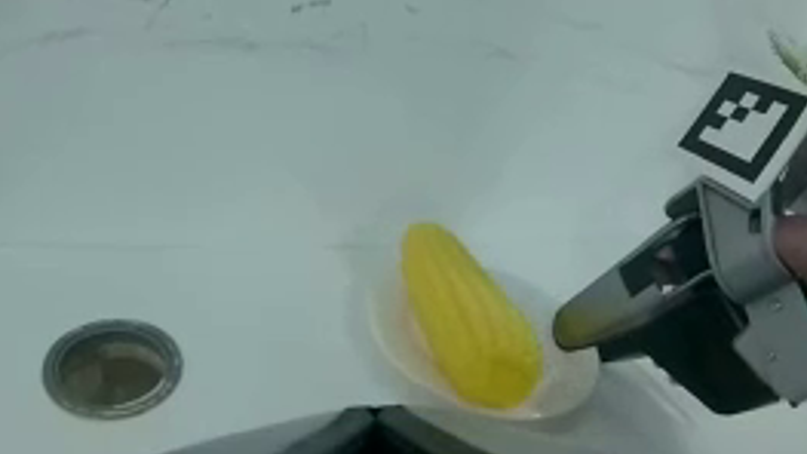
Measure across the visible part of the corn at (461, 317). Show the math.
Actual size ≈ 5.5 cm
Edges: (427, 340), (502, 290)
Size in pixels = sqrt((502 - 427)^2 + (340 - 290)^2) = 90 px
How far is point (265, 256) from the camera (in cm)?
33.5
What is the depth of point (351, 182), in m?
0.35
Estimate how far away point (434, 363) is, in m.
0.27
